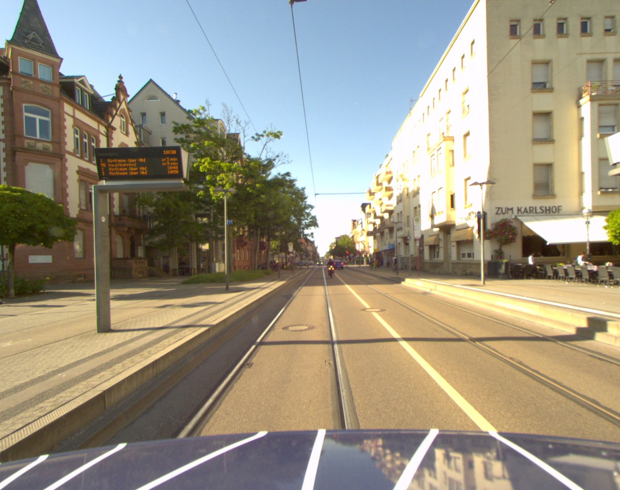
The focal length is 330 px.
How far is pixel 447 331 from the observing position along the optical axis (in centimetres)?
721

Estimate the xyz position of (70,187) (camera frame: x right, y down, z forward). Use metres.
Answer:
(-17.45, -4.14, 25.33)

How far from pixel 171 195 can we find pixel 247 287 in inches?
458

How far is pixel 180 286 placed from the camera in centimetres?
2164

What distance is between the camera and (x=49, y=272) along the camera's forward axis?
2368 centimetres

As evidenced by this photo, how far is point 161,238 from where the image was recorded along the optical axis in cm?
3824

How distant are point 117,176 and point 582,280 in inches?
836

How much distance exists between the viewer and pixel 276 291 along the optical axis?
15.1 m

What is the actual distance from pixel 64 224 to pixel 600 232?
28.4 meters

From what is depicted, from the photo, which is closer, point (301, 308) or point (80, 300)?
point (301, 308)

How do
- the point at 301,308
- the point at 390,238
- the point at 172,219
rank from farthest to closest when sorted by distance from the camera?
the point at 390,238
the point at 172,219
the point at 301,308

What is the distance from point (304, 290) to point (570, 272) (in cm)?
1317

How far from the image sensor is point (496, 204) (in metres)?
20.9

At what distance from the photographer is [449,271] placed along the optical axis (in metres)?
28.8

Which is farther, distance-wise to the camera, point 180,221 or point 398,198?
point 398,198

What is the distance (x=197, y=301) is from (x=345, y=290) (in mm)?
7839

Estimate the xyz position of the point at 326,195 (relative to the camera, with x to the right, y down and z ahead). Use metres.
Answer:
(0.99, -2.87, 19.94)

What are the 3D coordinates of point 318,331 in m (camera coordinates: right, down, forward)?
(0.21, 2.04, 7.76)

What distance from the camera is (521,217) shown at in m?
20.5

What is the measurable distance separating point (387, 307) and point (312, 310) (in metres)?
2.55

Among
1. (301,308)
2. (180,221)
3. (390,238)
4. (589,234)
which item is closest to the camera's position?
(301,308)

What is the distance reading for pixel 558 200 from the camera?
2075cm

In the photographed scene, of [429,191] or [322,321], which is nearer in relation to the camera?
[322,321]
